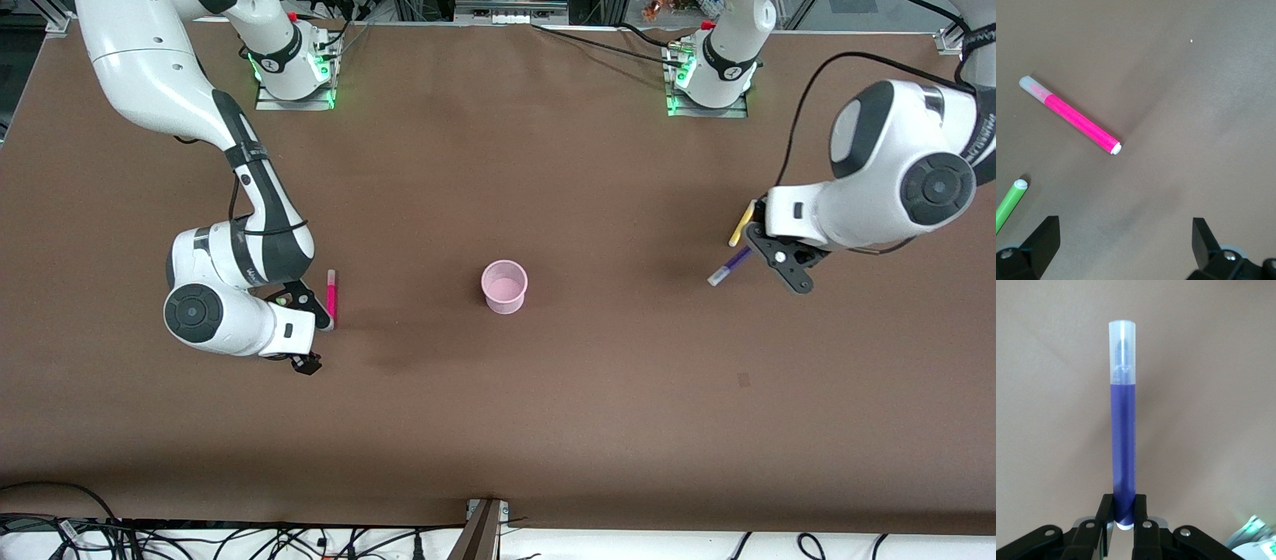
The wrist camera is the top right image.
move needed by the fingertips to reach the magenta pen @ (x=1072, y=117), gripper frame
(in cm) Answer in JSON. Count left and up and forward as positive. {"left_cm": 6.5, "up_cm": 7.5, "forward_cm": 9.1}
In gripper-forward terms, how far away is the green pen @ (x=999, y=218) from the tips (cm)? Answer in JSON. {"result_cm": 10.0}
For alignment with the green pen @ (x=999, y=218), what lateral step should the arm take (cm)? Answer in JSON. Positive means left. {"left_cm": 16.0}
